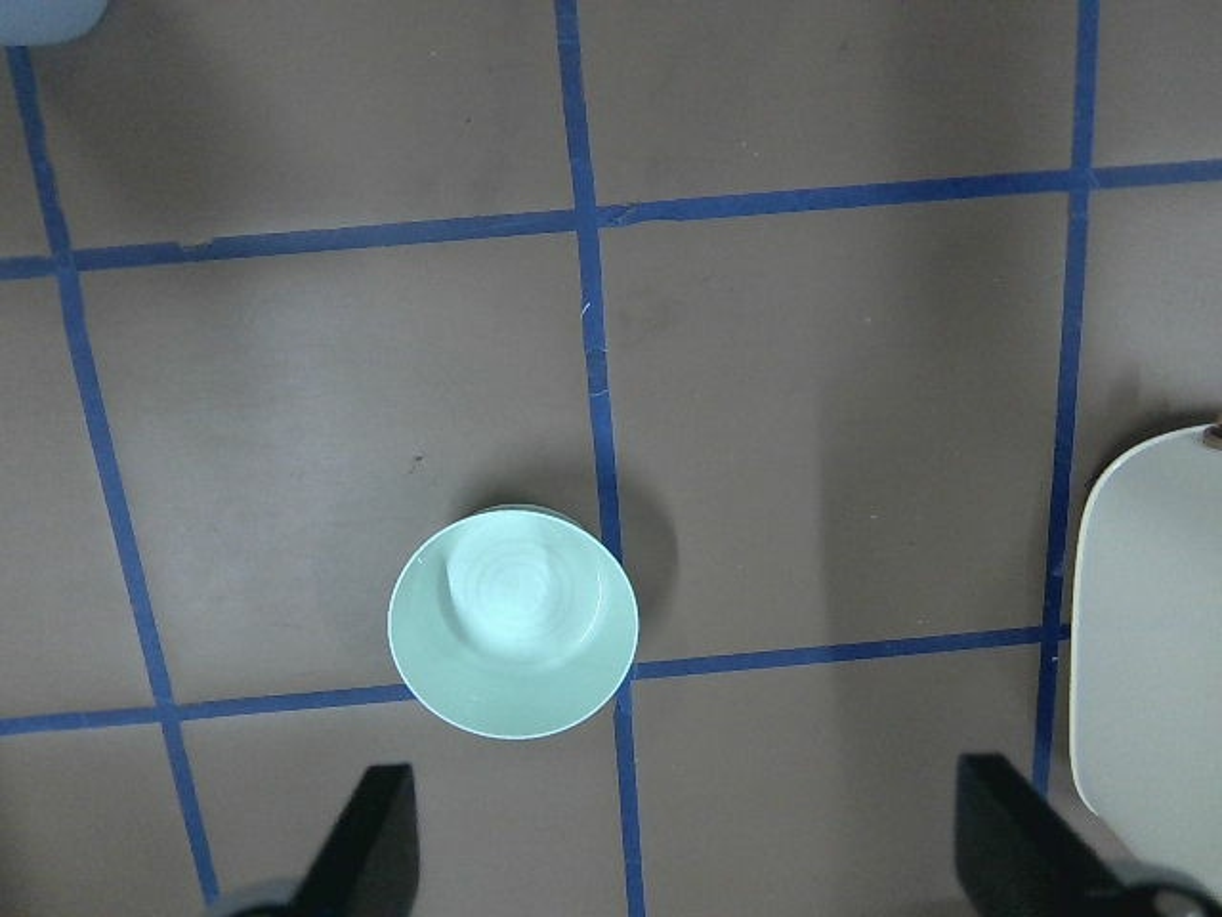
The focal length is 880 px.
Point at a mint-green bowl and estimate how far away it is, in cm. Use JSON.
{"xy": [510, 623], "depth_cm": 46.3}
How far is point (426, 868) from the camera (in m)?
0.50
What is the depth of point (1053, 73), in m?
0.41
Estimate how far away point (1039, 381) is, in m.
0.44
